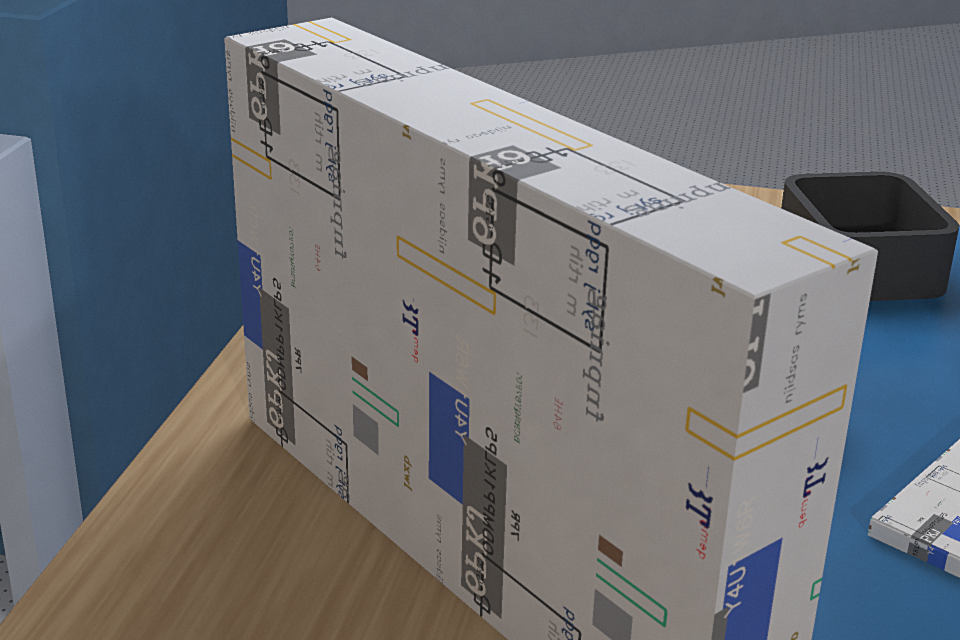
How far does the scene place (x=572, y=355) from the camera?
0.48 metres

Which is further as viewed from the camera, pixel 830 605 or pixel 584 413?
pixel 830 605

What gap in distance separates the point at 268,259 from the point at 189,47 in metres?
1.54

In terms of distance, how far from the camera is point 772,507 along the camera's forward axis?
45.5 centimetres

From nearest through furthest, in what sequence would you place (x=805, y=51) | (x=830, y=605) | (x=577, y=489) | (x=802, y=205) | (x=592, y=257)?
(x=592, y=257) → (x=577, y=489) → (x=830, y=605) → (x=802, y=205) → (x=805, y=51)

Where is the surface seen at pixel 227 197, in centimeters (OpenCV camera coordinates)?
(-42.0, -20.4, 231.8)

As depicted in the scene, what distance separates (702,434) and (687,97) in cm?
369.5

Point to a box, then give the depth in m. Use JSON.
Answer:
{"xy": [539, 346], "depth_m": 0.494}

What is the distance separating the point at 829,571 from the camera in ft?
2.01

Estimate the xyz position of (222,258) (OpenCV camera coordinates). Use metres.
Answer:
(-0.430, -0.103, 2.330)

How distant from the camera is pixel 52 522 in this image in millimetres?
1926

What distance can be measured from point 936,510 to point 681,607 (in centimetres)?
21.8

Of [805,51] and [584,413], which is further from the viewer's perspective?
[805,51]

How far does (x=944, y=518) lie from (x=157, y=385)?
1659 millimetres

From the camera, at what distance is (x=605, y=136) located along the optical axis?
1.697 ft

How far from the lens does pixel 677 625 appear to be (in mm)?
475

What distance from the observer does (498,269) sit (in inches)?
19.73

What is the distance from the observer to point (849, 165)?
3583 millimetres
